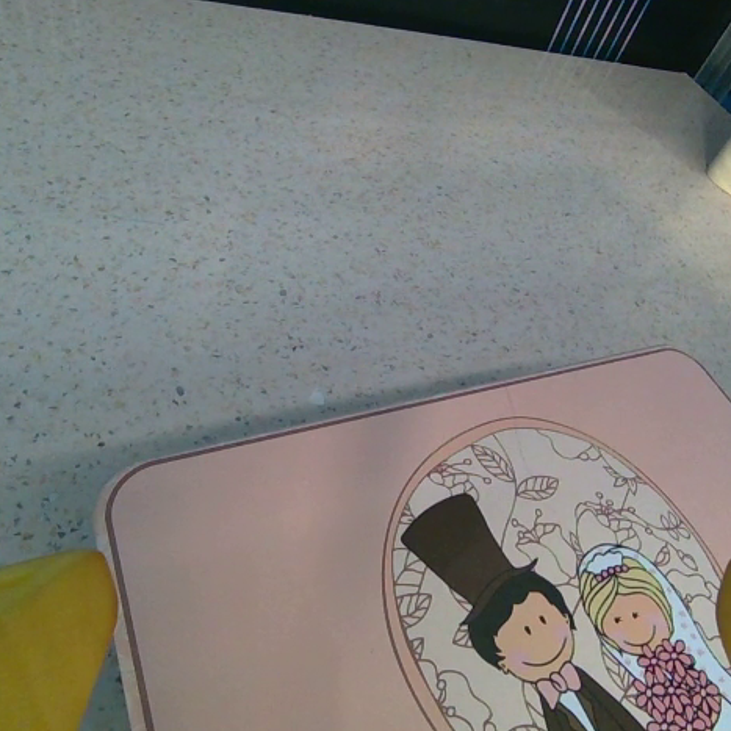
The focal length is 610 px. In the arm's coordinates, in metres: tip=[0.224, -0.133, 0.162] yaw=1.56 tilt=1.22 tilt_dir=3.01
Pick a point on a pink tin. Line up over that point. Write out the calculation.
Pink tin: pixel (265, 567)
Going straight down, the gripper lands at: (321, 693)
Gap right in the image ≈ -0.018 m
Gap up in the image ≈ 0.028 m
Image right, in the arm's axes = (cos(yaw), sin(yaw)) = (cos(1.56), sin(1.56)) = (0.011, 1.000)
Image up, in the arm's axes = (-sin(yaw), cos(yaw)) = (-1.000, 0.011)
Move = gap right × image right + gap up × image up = -0.018 × (0.011, 1.000) + 0.028 × (-1.000, 0.011) = (-0.028, -0.018) m
Goal = tip + move = (0.224, -0.133) + (-0.028, -0.018) = (0.196, -0.151) m
Length of the move = √((-0.028)² + (-0.018)²) = 0.033 m
Lined up to begin with (within 0.02 m)? 0.033 ≥ 0.02, so no
